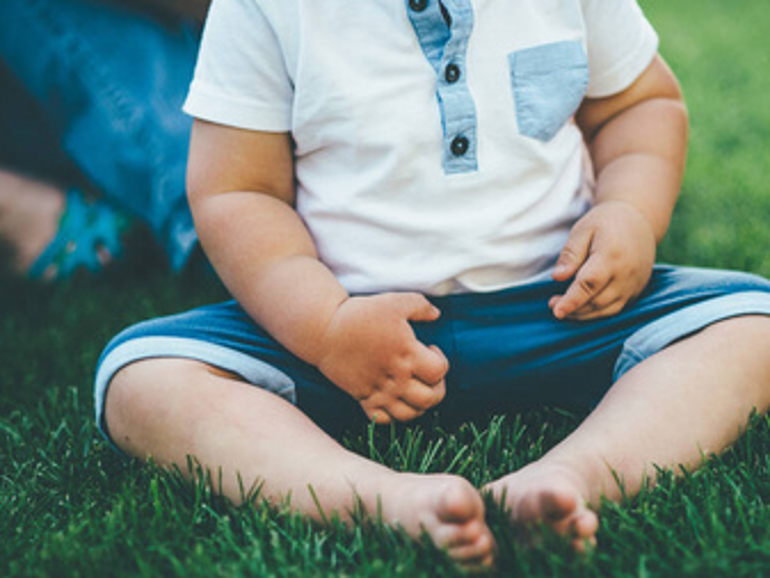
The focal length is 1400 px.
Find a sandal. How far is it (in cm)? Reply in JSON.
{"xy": [83, 238], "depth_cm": 116.7}
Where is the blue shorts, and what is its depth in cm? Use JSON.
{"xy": [474, 348], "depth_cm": 81.9}
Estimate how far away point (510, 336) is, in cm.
81.9
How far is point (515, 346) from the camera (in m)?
0.819
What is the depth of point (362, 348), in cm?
75.8
